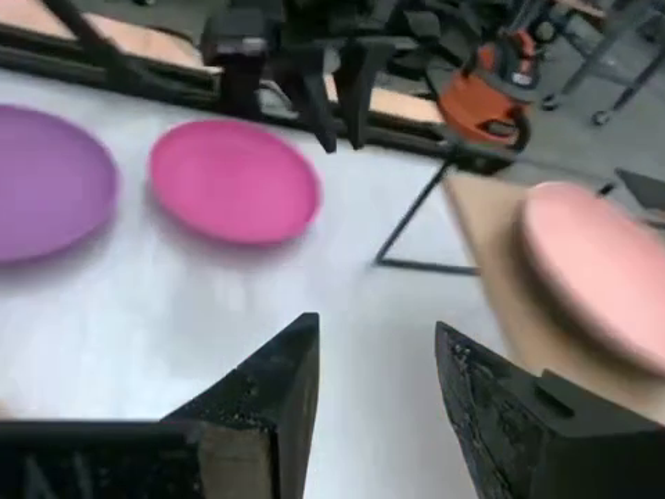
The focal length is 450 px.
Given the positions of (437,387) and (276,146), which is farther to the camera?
(276,146)

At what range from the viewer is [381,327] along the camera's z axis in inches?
18.41

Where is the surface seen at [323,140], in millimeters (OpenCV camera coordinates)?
(-7, -83, 345)

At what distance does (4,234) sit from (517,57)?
227.7 centimetres

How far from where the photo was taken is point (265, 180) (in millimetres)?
534

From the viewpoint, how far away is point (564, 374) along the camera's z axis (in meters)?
0.309

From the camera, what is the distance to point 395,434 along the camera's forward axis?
0.396m

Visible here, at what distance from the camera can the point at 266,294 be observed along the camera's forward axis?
1.453ft

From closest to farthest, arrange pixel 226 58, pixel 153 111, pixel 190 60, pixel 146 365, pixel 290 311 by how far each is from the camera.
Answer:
1. pixel 226 58
2. pixel 146 365
3. pixel 290 311
4. pixel 153 111
5. pixel 190 60

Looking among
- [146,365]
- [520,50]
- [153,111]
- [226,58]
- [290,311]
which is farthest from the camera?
[520,50]

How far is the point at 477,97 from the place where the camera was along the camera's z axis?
2.197m

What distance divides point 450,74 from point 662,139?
2.020m

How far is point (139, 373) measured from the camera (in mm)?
351

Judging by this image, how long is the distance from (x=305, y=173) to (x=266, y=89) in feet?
0.545

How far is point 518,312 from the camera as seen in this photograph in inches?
13.12

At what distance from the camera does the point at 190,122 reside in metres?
0.519

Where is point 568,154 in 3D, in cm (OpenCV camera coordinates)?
(146.8, -59.0, 279.8)

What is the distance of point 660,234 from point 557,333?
2.829 meters

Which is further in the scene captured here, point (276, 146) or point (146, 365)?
point (276, 146)

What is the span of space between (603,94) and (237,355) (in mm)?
4094

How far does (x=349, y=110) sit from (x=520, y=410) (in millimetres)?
310

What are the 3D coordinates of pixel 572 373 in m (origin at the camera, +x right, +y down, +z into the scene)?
(0.167, 0.086, 0.313)

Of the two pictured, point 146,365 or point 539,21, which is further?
point 539,21
